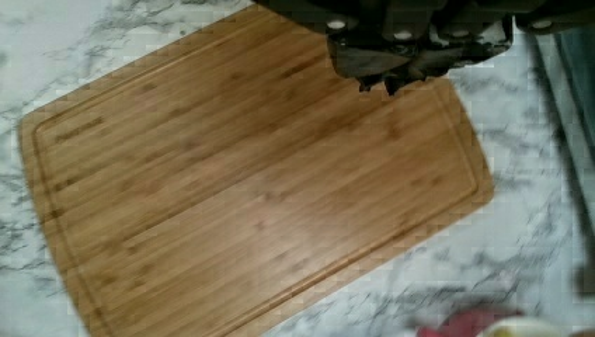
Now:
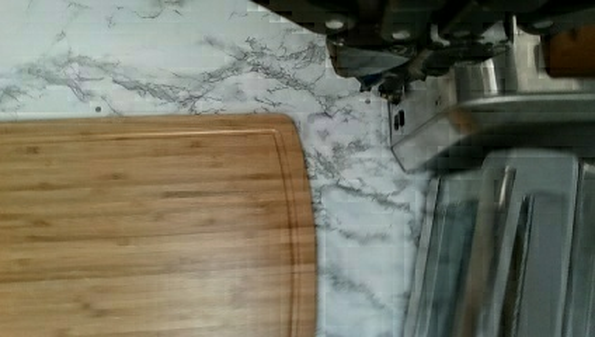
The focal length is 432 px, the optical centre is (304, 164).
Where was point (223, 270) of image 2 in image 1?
[371, 113]
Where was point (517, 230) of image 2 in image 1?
out of view
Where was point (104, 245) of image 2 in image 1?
[257, 138]
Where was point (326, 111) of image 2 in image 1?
out of view
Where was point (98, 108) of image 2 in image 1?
[183, 32]
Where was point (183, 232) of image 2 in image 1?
[318, 97]
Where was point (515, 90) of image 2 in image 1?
out of view
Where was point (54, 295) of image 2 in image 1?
[237, 198]
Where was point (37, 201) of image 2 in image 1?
[178, 128]
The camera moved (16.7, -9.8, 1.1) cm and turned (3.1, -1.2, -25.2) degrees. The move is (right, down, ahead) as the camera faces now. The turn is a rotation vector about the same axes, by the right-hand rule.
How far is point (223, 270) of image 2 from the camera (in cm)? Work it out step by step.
In image 1: (371, 113)
Lens distortion: small
Without the rotation = (371, 113) rotated by (-3.1, 1.2, 25.2) degrees = (390, 171)
Shift in x = 390 − 223 = 167 px
Pixels from centre = 390 − 304 = 86 px
Depth = (focal length × move right − pixels from centre × move ahead) / shift = (432 × 16.7 − 86 × 1.1) / 167 = (7214.4 − 94.6) / 167 = 7119.8 / 167 = 42.6 cm
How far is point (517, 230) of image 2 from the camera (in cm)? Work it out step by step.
In image 1: out of view, so can't triangulate
Depth ≈ 26.4 cm
